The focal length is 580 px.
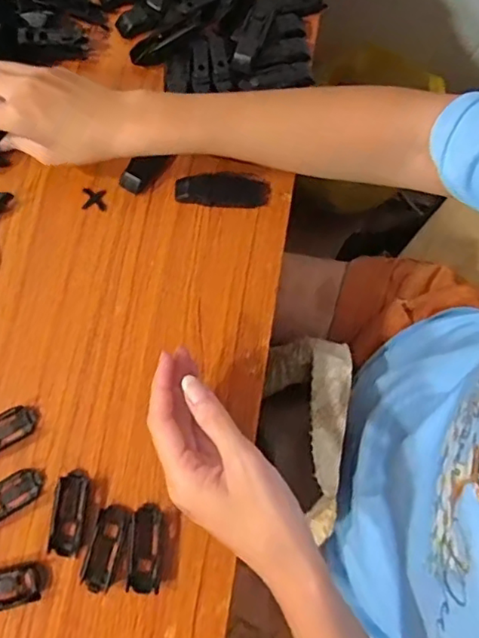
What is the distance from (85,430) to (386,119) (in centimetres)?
29.0

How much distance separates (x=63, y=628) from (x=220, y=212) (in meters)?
0.298

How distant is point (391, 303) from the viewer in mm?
594

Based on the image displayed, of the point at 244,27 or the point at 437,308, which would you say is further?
the point at 437,308

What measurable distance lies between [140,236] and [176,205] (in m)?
0.037

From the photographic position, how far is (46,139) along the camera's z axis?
0.371 m

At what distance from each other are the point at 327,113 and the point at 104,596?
0.342 m

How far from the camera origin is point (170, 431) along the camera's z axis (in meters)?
0.347

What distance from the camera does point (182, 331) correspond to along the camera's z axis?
0.434 meters

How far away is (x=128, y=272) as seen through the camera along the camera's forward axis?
1.419ft

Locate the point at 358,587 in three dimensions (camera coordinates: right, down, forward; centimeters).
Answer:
(8.4, 19.4, 50.4)

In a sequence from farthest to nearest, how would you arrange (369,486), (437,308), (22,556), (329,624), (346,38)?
(346,38) → (437,308) → (369,486) → (22,556) → (329,624)

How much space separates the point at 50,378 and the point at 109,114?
0.194 meters

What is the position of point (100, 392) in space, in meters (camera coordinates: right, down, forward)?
(-0.102, 0.050, 0.425)

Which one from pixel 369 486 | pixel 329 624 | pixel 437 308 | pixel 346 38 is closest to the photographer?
pixel 329 624

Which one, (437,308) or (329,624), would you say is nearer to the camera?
(329,624)

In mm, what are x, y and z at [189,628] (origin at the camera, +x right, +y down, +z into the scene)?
(-36, 192, 416)

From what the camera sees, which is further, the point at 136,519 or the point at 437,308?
the point at 437,308

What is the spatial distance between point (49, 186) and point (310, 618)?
32.8cm

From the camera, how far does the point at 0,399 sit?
0.411 metres

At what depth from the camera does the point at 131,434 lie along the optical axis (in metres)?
0.423

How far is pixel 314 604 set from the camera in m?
0.339

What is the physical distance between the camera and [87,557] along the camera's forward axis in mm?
408
